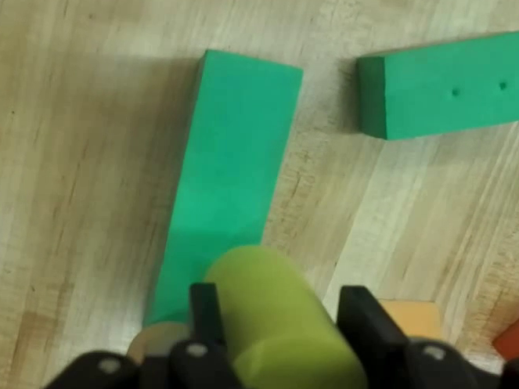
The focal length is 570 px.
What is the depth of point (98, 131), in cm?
29.3
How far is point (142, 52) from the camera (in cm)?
28.1
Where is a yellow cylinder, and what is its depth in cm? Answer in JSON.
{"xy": [286, 340], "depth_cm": 14.1}
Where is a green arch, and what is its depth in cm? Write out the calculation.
Pixel: (236, 156)
Edge pixels: (177, 186), (269, 207)
Apparent span = sqrt((269 - 177)^2 + (207 - 186)^2) = 94 px
Actual span ≈ 3.7 cm
Distance = focal length * actual span / apparent span = 570 * 3.7 / 94 = 22.4 cm
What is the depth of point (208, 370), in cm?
11.7
